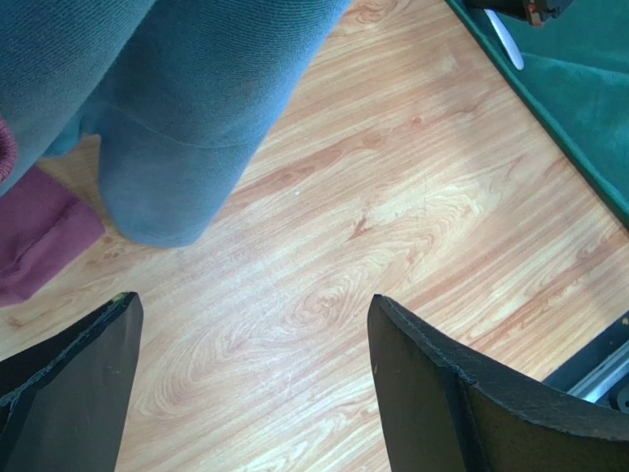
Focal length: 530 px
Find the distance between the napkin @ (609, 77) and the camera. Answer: approximately 57.6 cm
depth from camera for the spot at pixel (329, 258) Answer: approximately 41.8 cm
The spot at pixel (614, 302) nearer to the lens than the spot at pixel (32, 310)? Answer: no
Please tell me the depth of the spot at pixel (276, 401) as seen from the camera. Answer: approximately 38.7 cm
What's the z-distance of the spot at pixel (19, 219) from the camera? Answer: approximately 31.8 cm
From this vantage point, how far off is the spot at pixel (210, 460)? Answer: approximately 36.2 cm
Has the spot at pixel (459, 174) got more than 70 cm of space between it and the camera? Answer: no
